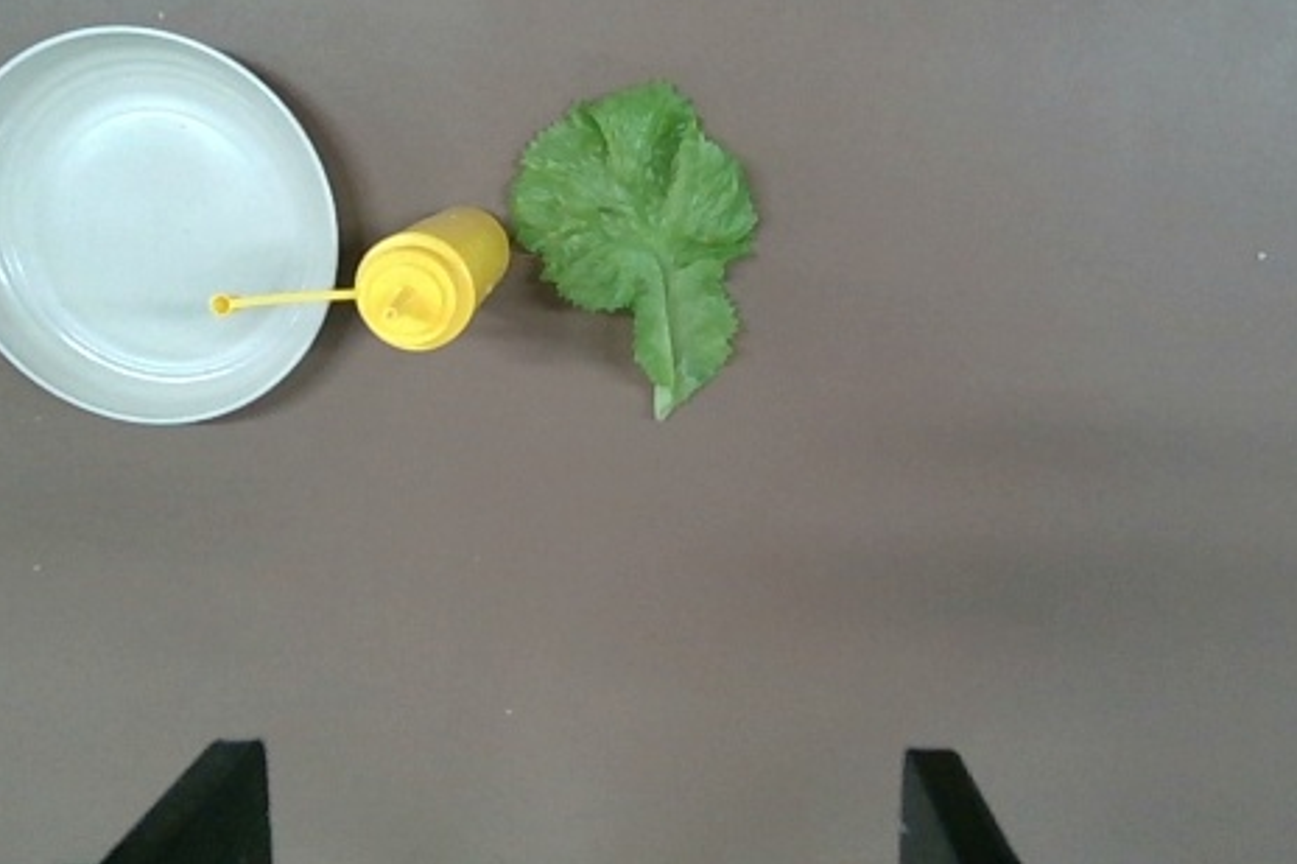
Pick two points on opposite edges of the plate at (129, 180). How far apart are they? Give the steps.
Real size ≈ 19.8 cm
Opposite edges: (139, 29), (139, 420)
Apparent size = 420 - 29 = 391 px
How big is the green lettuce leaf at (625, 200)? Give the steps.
Real size ≈ 14.2 cm
Opposite edges: (561, 120), (734, 336)
Apparent size = √((734 - 561)² + (336 - 120)²) = 277 px
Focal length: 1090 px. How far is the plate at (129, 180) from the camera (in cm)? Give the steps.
Depth = focal length × real size / apparent size = 1090 × 19.8 / 391 = 55.2 cm
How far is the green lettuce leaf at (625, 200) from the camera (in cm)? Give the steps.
Depth = focal length × real size / apparent size = 1090 × 14.2 / 277 = 55.9 cm
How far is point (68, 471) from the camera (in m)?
0.594
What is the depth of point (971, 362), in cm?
58.7
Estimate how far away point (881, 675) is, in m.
0.630
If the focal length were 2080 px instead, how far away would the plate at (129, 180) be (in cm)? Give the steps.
Depth = focal length × real size / apparent size = 2080 × 19.8 / 391 = 105.3 cm
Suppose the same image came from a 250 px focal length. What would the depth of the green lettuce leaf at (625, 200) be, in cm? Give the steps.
Depth = focal length × real size / apparent size = 250 × 14.2 / 277 = 12.8 cm
